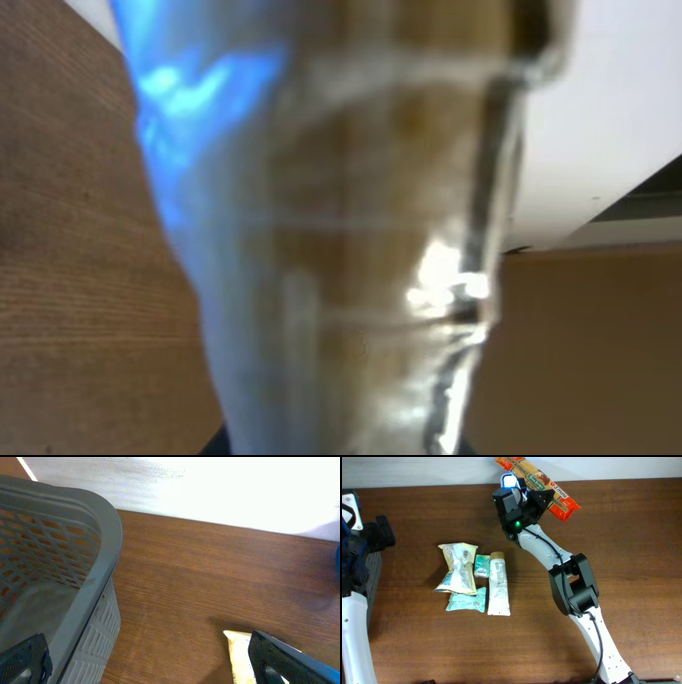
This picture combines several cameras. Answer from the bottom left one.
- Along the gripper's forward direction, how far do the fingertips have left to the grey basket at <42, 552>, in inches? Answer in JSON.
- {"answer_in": 9.1}
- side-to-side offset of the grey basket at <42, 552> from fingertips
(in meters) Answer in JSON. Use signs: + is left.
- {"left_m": 0.170}
